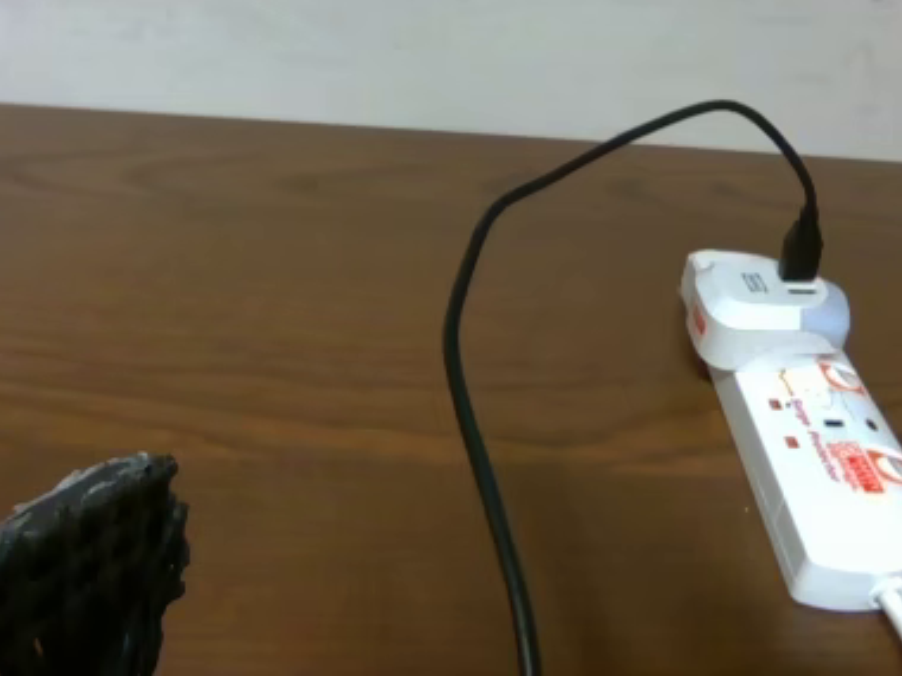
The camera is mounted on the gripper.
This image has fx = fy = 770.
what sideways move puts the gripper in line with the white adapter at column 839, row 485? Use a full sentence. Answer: The sideways correction needed to align the end effector with the white adapter at column 839, row 485 is 11.7 cm to the right.
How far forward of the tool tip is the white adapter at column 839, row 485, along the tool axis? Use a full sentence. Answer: Projected onto the approach axis, the distance from the fingertips to the white adapter at column 839, row 485 comes to 16.4 cm.
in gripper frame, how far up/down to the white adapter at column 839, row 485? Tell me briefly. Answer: Shift 14.0 cm down.
